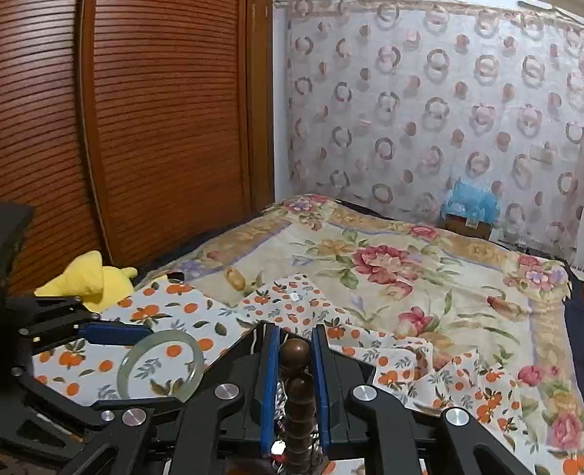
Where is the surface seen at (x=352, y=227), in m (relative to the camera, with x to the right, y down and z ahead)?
(0.269, -0.047, 1.323)

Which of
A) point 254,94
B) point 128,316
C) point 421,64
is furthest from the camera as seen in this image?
point 421,64

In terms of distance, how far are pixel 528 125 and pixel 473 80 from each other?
1.426 ft

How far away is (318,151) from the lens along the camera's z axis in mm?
2188

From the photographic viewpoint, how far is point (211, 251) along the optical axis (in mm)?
1004

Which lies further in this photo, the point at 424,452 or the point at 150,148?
the point at 150,148

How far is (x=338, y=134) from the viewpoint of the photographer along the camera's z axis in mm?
2049

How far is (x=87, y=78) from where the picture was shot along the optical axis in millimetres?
633

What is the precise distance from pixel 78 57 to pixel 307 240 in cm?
107.0

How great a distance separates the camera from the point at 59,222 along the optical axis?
2.341 feet

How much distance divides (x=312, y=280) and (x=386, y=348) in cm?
40.8

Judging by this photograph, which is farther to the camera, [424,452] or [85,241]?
[85,241]

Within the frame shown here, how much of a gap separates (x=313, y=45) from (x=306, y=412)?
2.285 meters

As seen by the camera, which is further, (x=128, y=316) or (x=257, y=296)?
(x=257, y=296)

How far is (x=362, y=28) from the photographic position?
1.639 meters

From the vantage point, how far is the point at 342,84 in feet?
6.183

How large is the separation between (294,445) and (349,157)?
2103 millimetres

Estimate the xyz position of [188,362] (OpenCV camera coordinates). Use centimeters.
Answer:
(-12.2, 14.4, 31.5)

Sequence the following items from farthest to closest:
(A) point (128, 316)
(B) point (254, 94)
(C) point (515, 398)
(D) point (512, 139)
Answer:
(D) point (512, 139) → (B) point (254, 94) → (C) point (515, 398) → (A) point (128, 316)

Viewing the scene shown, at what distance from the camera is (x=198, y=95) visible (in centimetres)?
101.8

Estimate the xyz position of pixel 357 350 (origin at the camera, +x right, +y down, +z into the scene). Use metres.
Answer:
(0.139, 0.236, 0.593)

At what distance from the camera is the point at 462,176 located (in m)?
1.698

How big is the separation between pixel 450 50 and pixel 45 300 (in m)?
2.099
